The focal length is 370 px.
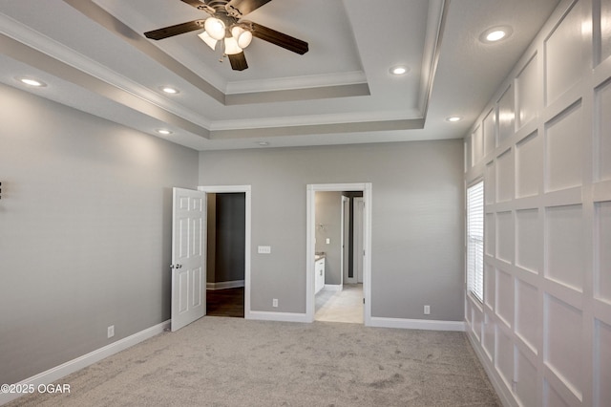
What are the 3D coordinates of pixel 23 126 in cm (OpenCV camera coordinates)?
(-238, -65, 308)

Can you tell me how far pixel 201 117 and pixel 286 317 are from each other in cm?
302

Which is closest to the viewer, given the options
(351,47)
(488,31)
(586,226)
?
(586,226)

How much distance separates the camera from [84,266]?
365 cm

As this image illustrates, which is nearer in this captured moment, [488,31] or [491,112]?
[488,31]

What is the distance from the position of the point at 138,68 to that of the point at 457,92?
2.70m

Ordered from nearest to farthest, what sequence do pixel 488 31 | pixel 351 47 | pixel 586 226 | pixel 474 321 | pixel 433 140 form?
pixel 586 226, pixel 488 31, pixel 351 47, pixel 474 321, pixel 433 140

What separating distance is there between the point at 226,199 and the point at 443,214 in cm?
472

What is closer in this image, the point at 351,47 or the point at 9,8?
the point at 9,8

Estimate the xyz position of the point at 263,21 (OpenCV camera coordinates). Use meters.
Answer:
(-0.32, -1.39, 2.79)

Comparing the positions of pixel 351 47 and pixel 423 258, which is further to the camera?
pixel 423 258

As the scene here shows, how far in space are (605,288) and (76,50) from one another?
3545mm

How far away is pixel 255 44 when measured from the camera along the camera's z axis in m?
3.09

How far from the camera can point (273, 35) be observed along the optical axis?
2488mm

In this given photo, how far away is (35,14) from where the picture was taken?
227 centimetres

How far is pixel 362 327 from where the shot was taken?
499 centimetres

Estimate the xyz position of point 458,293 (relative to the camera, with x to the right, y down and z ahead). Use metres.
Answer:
(2.02, 1.19, 4.82)

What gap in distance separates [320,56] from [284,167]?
7.51 feet

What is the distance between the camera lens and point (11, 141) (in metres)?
2.99

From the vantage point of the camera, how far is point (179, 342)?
4352 mm

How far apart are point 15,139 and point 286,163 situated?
319 centimetres

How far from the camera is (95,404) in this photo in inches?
114

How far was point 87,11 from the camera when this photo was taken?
231cm
